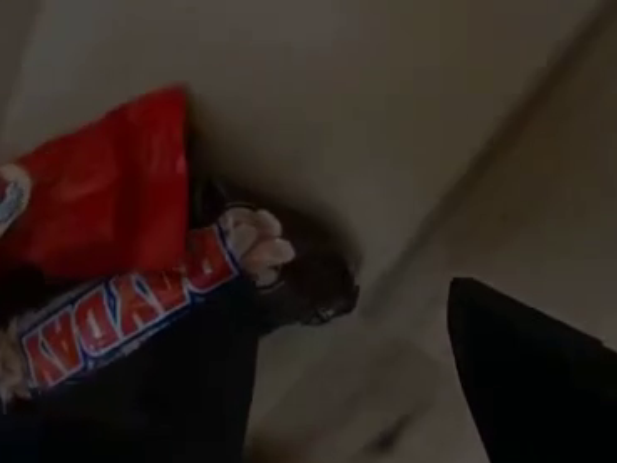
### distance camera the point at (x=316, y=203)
around 121 millimetres

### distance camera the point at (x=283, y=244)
around 109 millimetres

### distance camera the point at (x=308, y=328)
around 135 millimetres

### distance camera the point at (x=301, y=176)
around 119 millimetres

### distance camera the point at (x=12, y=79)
around 120 millimetres

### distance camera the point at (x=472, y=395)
around 96 millimetres

